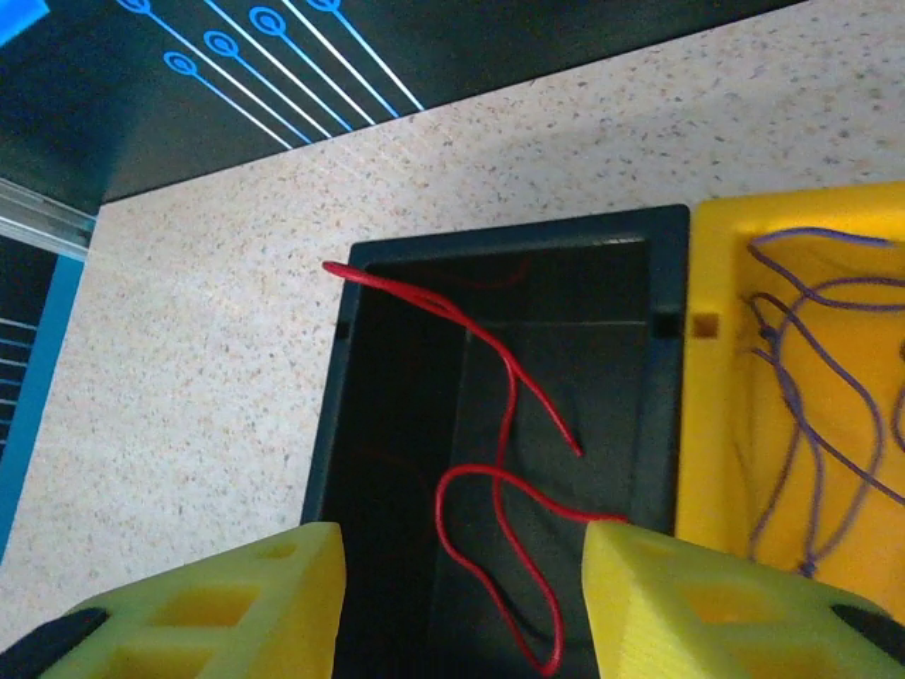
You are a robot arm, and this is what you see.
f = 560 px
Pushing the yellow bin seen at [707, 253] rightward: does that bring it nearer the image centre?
no
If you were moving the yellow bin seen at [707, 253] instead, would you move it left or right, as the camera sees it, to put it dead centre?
left
